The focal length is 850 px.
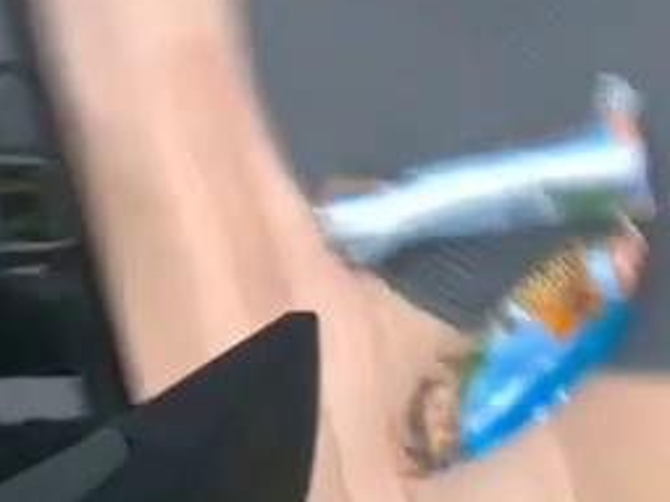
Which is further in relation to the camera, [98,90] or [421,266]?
[98,90]

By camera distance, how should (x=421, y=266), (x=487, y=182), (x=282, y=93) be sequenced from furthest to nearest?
(x=282, y=93) → (x=421, y=266) → (x=487, y=182)

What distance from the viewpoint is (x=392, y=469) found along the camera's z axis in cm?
36.7

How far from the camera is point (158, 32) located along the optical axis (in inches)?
16.63

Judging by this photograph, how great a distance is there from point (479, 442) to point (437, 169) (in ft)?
0.37

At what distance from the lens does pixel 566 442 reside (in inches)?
13.06

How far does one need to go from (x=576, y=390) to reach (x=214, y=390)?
0.27m

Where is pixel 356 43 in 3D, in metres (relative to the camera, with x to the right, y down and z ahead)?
(0.010, -0.092, 0.371)

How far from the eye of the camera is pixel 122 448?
7.1 centimetres

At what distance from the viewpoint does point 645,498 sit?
0.32 m

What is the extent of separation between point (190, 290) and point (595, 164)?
20.5 cm

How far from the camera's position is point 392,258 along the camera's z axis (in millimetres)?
364

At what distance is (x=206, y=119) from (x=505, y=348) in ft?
0.60

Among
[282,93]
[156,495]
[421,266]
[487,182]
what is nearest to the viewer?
[156,495]

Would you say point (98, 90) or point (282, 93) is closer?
point (282, 93)

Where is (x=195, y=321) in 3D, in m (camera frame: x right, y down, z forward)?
(-0.063, 0.033, 0.415)

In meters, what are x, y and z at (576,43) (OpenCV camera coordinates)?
(0.097, -0.083, 0.326)

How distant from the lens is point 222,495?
73 mm

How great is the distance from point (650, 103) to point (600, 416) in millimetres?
124

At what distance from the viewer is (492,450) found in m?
0.35

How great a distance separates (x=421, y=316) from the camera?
14.16 inches

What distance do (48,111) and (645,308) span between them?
0.31m

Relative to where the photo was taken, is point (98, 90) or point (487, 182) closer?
point (487, 182)
